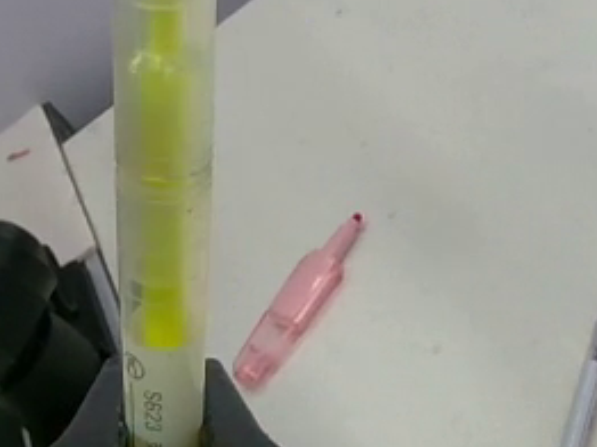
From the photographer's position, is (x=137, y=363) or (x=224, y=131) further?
(x=224, y=131)

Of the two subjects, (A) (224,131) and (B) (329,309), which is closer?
(B) (329,309)

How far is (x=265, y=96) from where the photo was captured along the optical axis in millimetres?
629

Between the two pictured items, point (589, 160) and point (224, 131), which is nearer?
point (589, 160)

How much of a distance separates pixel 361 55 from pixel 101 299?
23.6cm

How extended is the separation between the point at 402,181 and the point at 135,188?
44.9cm

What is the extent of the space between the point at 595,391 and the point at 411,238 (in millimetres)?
135

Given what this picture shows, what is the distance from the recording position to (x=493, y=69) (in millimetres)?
549

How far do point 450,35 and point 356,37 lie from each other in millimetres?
68

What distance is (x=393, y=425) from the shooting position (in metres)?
0.44

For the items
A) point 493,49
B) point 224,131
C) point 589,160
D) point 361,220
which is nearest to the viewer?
point 589,160

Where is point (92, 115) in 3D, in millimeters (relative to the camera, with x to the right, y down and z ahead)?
(-178, -93, 761)

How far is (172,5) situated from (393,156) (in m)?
0.47

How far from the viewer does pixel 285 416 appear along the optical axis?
1.551 ft

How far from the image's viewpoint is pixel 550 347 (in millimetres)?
434

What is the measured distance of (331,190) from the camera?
551 millimetres

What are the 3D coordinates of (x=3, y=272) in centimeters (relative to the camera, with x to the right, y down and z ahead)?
(-15.0, 2.5, 44.0)

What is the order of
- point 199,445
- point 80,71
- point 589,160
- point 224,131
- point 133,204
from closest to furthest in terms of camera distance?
point 133,204
point 199,445
point 589,160
point 224,131
point 80,71

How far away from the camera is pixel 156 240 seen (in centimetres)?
9.0

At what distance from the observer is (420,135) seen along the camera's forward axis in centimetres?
54.5

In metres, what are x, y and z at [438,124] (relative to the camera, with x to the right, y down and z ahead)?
(0.081, -0.058, 0.544)

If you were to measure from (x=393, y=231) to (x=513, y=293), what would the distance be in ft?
0.27

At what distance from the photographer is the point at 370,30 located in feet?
2.03
